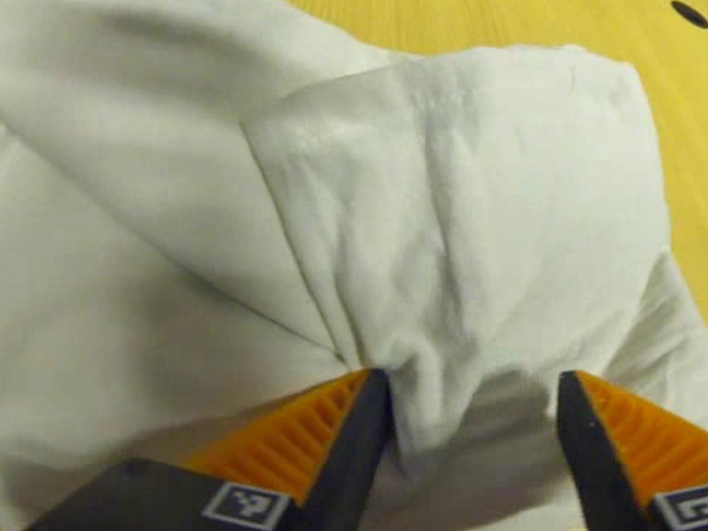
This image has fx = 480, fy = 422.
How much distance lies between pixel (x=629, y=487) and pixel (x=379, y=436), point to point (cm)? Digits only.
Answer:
8.1
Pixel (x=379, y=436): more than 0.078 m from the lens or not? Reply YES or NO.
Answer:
YES.
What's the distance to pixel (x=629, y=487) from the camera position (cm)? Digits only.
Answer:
8.6
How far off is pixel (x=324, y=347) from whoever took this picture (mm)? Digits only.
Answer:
171
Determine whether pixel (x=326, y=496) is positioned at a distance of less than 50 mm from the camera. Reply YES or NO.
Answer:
NO.
